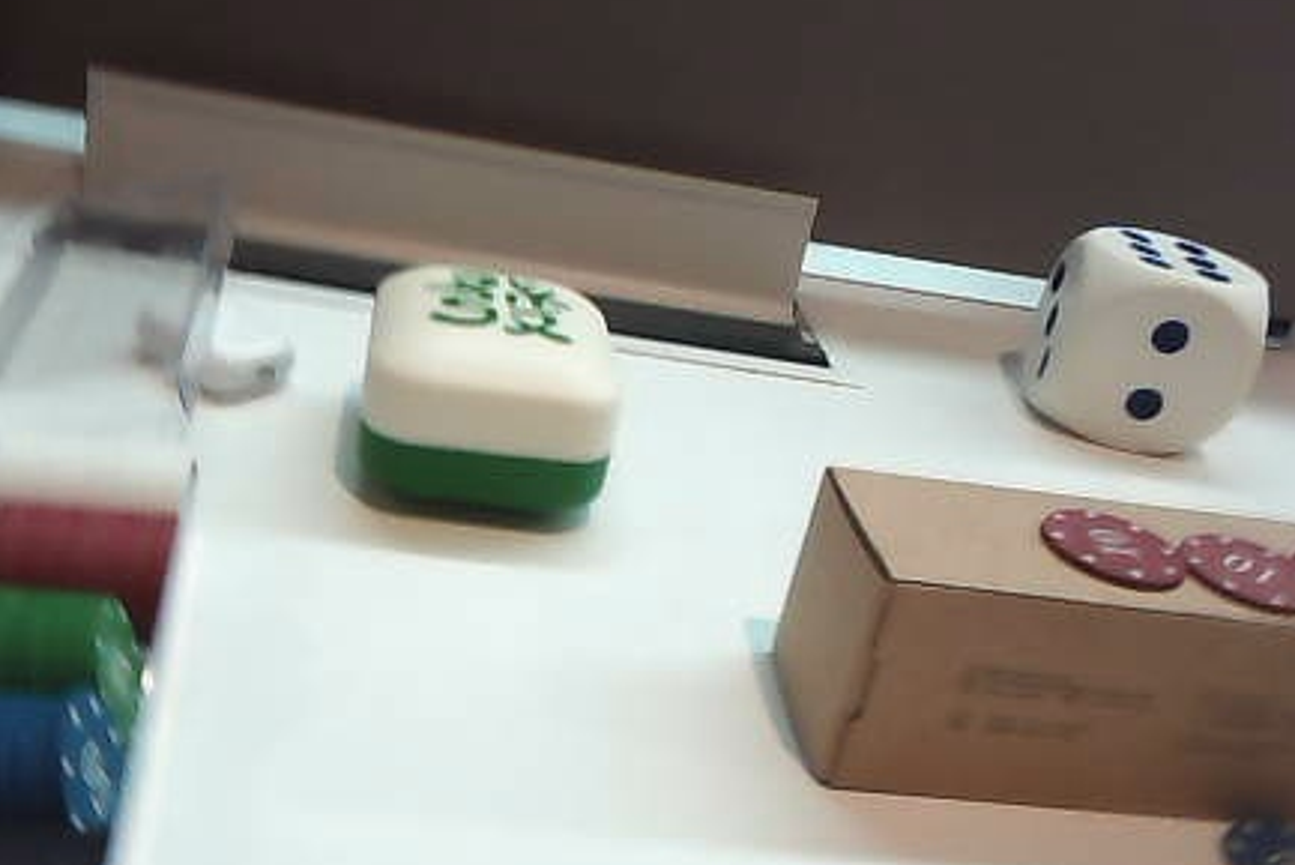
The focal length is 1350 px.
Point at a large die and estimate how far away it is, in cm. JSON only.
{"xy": [1149, 318], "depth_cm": 59.4}
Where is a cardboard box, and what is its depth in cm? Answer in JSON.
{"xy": [955, 662], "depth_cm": 35.7}
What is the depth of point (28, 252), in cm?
57.2
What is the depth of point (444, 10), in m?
0.692
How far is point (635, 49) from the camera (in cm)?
70.2
